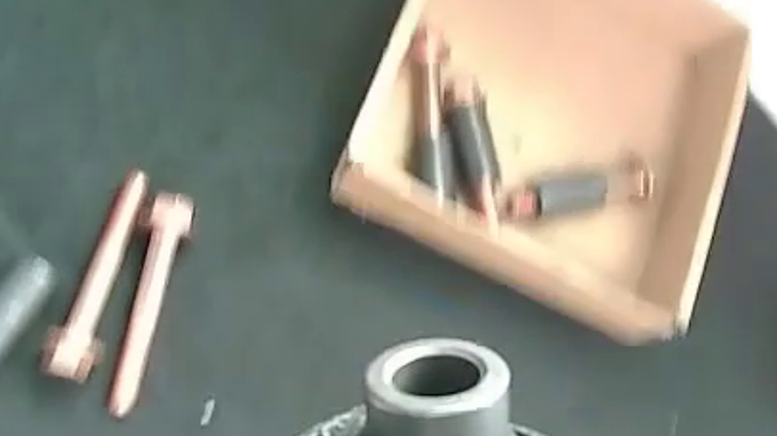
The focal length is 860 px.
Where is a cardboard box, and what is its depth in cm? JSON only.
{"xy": [601, 58], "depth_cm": 41.5}
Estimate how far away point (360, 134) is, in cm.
32.9
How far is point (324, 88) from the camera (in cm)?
36.8
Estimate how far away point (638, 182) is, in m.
0.409
